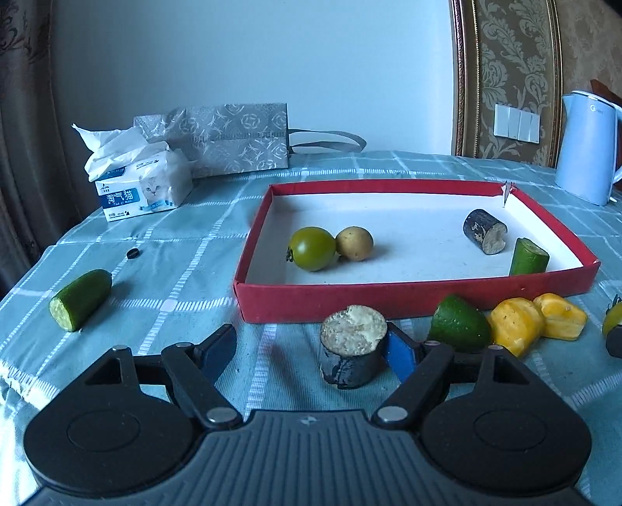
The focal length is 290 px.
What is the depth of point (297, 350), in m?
0.170
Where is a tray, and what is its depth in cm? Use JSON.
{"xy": [422, 260], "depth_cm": 23.9}
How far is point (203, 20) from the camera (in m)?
0.550
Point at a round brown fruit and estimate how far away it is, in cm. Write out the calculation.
Location: (355, 243)
Endpoints: (336, 243), (373, 243)
Apparent size = 373 - 336 = 37 px
Physical size ≈ 3.0 cm
Depth = focal length * physical size / apparent size = 290 * 3.0 / 37 = 23.5 cm
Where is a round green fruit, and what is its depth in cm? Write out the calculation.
Location: (311, 246)
Endpoints: (291, 238), (332, 258)
Apparent size = sqrt((332 - 291)^2 + (258 - 238)^2) = 46 px
Physical size ≈ 3.5 cm
Depth = focal length * physical size / apparent size = 290 * 3.5 / 46 = 22.1 cm
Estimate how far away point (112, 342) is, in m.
0.175
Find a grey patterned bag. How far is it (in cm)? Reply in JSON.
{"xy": [232, 137], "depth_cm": 46.2}
